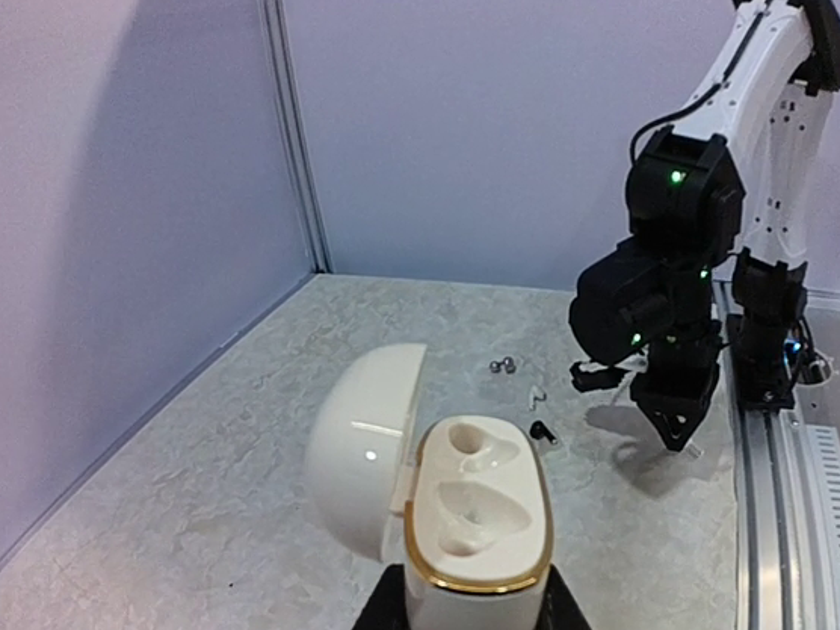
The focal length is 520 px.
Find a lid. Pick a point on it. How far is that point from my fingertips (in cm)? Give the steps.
Where the fingertips would meet: pixel (470, 589), depth ≈ 9.3 cm
Lid: pixel (367, 416), depth ≈ 7.7 cm
Forward = object depth − fingertip depth = 7.7 − 9.3 = -1.6 cm
Right of the fingertips ≈ -1.6 cm
Down from the fingertips ≈ -3.8 cm
Total distance = √(forward² + right² + down²) = √((-1.6)² + (-1.6)² + (-3.8)²) = 4.4 cm
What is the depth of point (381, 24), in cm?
73.1
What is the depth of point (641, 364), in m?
0.43
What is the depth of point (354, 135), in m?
0.85
